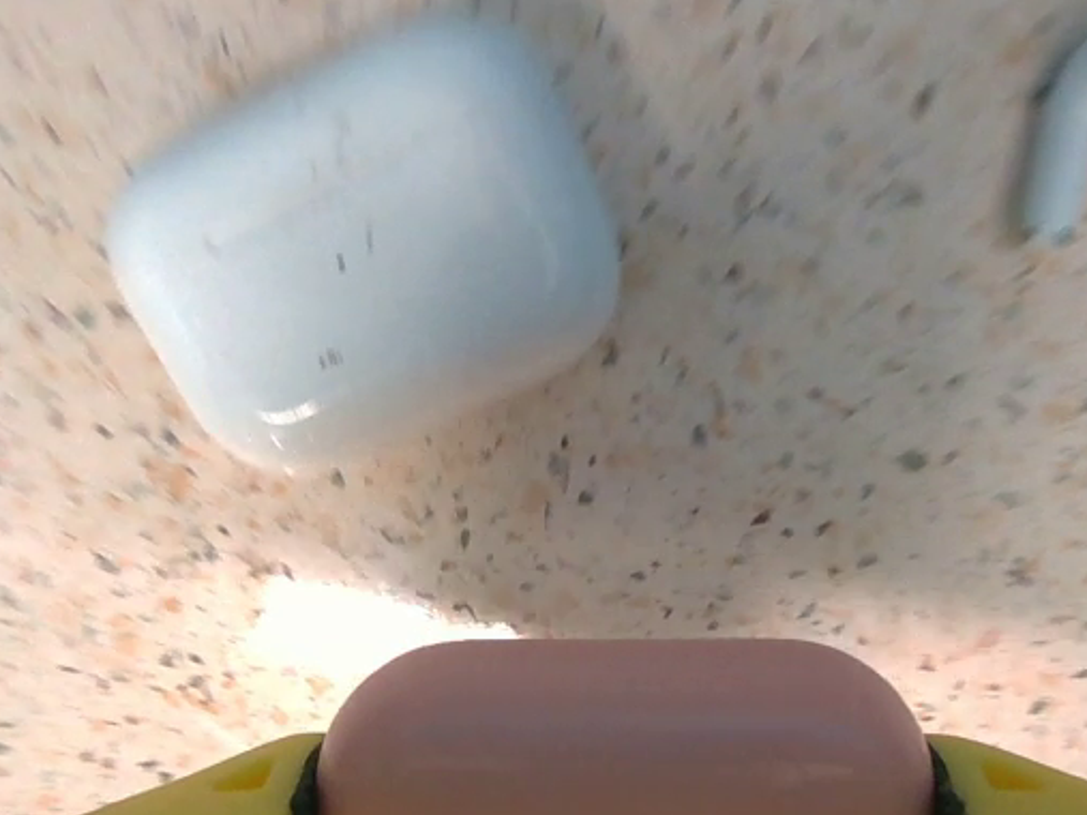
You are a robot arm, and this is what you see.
The white charging case has a width of 5.7 cm.
The distance from the camera to the white charging case is 9.6 cm.
